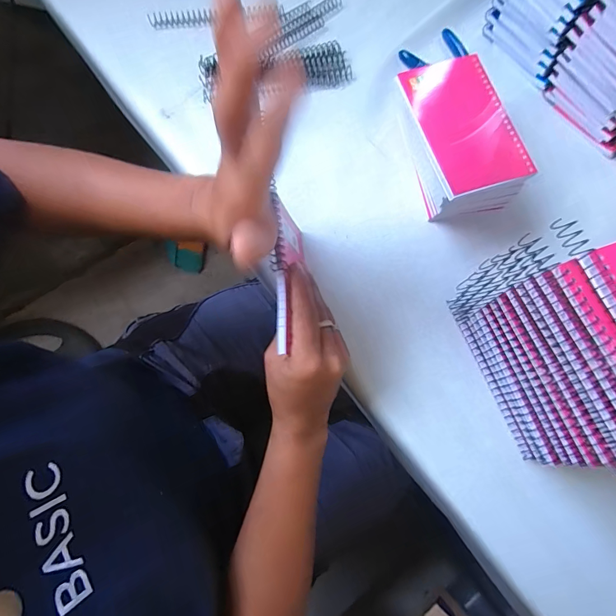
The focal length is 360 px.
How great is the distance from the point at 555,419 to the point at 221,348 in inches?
13.80

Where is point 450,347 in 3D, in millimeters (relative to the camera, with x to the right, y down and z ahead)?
(133, 37, 335)

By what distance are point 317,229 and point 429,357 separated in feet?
0.538

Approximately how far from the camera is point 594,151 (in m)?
0.394

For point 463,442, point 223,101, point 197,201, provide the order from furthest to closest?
point 463,442 > point 197,201 > point 223,101

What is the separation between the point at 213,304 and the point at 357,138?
0.915 ft

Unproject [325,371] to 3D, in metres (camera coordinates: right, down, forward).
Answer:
(0.013, 0.046, 0.259)

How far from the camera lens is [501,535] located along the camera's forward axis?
29.9 centimetres

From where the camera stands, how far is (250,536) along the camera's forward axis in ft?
0.932

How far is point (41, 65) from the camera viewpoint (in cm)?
71.4

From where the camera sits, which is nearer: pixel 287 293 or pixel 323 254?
pixel 287 293

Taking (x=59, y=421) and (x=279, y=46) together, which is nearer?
(x=59, y=421)

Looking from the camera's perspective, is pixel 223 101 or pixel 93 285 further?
pixel 93 285

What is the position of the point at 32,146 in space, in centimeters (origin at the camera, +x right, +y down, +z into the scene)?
(-21.1, -12.4, 27.5)

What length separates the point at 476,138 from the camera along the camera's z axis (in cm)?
31.3

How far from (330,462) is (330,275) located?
0.291 m

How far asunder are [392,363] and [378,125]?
0.837ft

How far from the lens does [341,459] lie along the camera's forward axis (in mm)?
502

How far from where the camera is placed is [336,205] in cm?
37.2

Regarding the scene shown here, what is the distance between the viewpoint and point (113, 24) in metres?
0.499

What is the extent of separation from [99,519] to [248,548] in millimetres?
120

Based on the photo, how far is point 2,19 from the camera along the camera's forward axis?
655 mm

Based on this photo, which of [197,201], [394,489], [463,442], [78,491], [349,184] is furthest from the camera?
[394,489]
